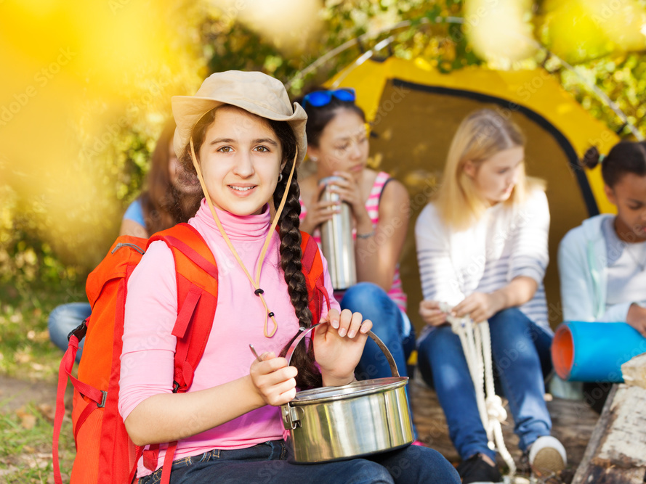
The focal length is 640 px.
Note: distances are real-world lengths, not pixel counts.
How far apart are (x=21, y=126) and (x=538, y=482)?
4.29m

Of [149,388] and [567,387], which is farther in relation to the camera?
[567,387]

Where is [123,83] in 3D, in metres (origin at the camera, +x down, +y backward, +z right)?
(-1.20, -4.83, -1.51)

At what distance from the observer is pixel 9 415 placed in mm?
2774

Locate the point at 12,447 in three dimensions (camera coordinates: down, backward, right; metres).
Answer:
(0.79, -2.45, -1.19)

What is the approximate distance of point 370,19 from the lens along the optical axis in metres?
5.00

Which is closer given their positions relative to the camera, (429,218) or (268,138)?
(268,138)

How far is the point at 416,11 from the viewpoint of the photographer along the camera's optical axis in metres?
4.60

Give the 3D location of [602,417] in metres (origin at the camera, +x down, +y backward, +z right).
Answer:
(0.61, -2.23, 0.97)

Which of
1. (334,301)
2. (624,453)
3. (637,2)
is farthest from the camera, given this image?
(637,2)

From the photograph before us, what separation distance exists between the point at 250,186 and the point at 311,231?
1.04 m

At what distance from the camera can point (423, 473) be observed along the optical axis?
4.07 feet

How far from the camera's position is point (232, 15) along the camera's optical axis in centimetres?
533

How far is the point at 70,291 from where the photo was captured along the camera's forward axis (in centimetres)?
632

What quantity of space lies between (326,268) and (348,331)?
1.00 feet

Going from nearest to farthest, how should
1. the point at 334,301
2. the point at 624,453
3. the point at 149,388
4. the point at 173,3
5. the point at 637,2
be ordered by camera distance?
the point at 149,388, the point at 334,301, the point at 624,453, the point at 637,2, the point at 173,3

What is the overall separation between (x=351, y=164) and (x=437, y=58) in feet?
4.20

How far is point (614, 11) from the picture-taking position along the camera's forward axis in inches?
161

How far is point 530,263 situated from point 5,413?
234 centimetres

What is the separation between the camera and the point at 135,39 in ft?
15.8

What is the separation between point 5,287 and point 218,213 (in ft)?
19.2

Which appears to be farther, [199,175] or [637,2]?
[637,2]

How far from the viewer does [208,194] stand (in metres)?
1.44
